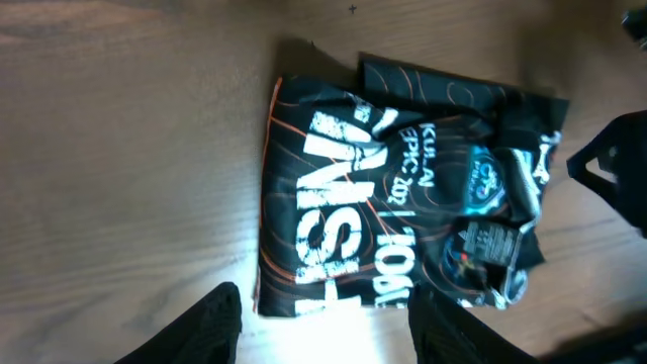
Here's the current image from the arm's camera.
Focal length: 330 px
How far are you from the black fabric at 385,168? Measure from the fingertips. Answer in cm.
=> 16.1 cm
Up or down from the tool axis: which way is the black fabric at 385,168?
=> down
